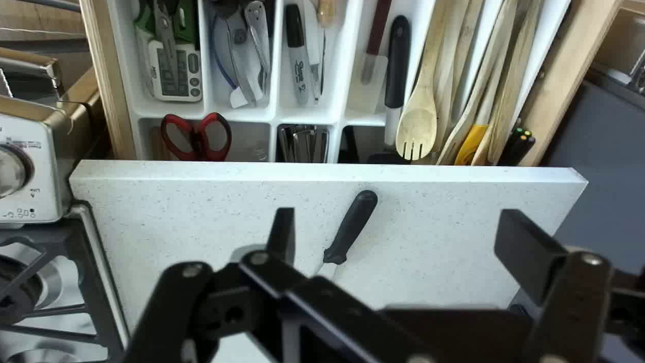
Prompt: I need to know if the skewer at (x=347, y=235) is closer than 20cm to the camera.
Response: no

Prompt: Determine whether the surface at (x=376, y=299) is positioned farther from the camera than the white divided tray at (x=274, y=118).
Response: yes

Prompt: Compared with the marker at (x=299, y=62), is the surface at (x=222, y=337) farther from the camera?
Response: no

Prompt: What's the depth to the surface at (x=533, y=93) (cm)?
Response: 58.5cm

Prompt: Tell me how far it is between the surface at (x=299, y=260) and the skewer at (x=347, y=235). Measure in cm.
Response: 8.7cm

